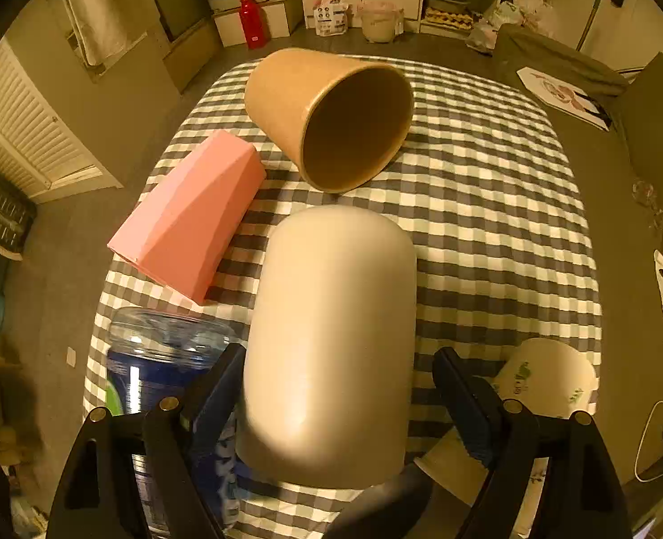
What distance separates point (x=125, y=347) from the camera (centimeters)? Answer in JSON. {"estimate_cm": 8.9}
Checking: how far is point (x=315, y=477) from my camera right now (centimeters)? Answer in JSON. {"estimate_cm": 6.9}
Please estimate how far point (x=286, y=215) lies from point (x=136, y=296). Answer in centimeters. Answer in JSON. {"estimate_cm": 12.8}
